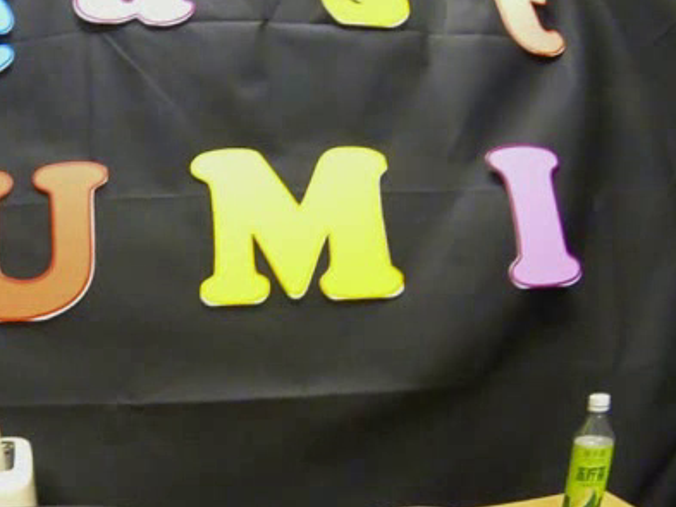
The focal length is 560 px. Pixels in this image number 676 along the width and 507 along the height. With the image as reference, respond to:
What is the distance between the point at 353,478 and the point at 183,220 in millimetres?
560

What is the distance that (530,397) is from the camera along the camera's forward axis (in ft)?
3.149

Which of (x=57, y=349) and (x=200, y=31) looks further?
(x=200, y=31)

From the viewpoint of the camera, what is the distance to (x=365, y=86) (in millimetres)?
1000

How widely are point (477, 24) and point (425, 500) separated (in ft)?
3.484

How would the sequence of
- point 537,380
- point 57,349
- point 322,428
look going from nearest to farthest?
point 57,349
point 322,428
point 537,380

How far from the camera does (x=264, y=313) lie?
2.835ft

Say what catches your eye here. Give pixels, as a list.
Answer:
- bottle (587, 464)

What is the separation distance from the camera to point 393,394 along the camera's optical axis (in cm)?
89.6

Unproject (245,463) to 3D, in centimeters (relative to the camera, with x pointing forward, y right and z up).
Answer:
(80.5, -13.2, -37.6)

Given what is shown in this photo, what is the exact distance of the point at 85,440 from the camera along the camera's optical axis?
0.729 metres

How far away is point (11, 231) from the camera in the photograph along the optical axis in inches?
30.06

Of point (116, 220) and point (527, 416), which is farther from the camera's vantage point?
point (527, 416)

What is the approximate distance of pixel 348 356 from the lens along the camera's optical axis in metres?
0.889

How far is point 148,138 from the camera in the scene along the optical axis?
0.872 meters

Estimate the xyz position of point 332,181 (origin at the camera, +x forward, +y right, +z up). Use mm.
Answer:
(945, -3, 139)

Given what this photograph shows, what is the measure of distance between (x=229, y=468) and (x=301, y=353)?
23.9 centimetres

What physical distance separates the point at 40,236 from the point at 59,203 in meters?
0.070
